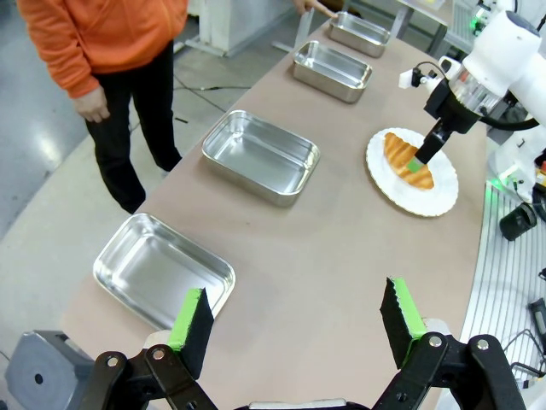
What is the distance between the camera and the surface at 167,187?
[1] 51.6 cm [2] 29.6 cm [3] 17.0 cm
-> 1
Which one is deeper in the image, the surface at 55,278 or the surface at 476,204?
[1] the surface at 476,204 [2] the surface at 55,278
-> 2
At what distance from the camera does the surface at 438,81 appear?
[1] 23.6 cm [2] 85.7 cm [3] 44.9 cm
-> 3
